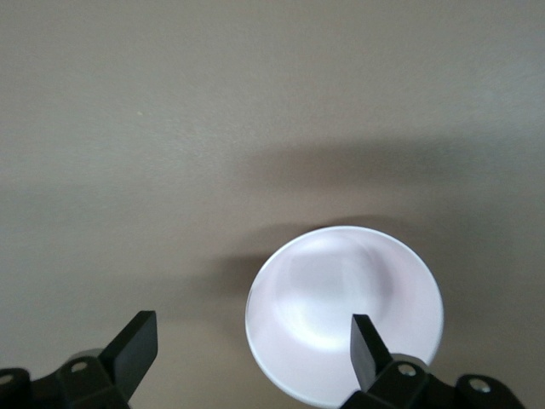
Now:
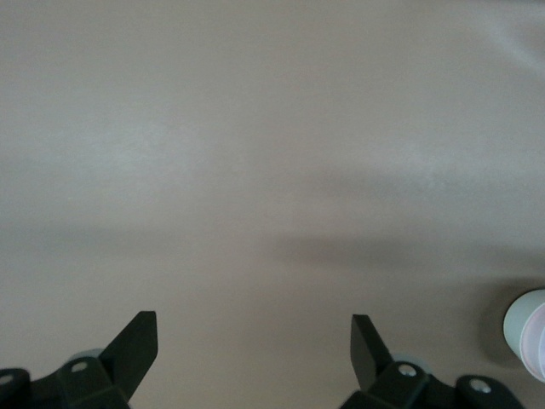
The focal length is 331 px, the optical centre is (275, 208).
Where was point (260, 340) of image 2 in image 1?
[502, 319]
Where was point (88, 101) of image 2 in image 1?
out of view
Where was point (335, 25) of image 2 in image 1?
out of view
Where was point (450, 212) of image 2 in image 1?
out of view
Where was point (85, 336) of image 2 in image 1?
[201, 346]
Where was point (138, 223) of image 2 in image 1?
[266, 137]
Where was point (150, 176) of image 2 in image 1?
[278, 45]
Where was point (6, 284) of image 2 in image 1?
[64, 273]
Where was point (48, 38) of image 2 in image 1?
out of view
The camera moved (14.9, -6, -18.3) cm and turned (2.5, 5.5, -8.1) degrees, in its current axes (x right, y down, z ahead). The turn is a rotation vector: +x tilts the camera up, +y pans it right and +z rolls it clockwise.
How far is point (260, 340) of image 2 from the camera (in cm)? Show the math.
In image 1: (502, 319)
Lens distortion: small
Corrected for the turn = (502, 319) rotated by (-2.5, -5.5, 8.1) degrees = (444, 356)
Shift in x = 444 − 260 = 184 px
Pixels from centre = 444 − 275 = 169 px
Depth = (focal length × move right − pixels from centre × move ahead) / shift = (331 × 14.9 − 169 × (-18.3)) / 184 = (4931.9 − (-3092.7)) / 184 = 8024.6 / 184 = 43.6 cm
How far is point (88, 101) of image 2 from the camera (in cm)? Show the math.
In image 1: out of view, so can't triangulate
Estimated depth ≈ 39.3 cm
